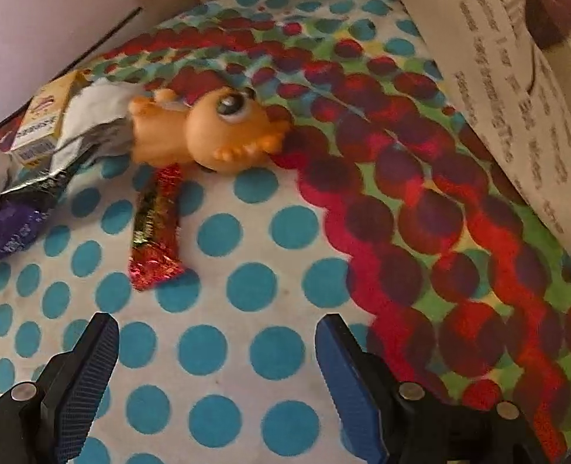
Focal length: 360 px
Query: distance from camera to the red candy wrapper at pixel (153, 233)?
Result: 16.9 cm
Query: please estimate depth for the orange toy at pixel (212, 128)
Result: 16.3 cm
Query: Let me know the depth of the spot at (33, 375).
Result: 15.7 cm
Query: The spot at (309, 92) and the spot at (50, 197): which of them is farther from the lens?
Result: the spot at (309, 92)
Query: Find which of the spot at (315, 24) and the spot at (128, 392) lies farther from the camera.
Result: the spot at (315, 24)
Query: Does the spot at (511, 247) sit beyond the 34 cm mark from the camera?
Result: no
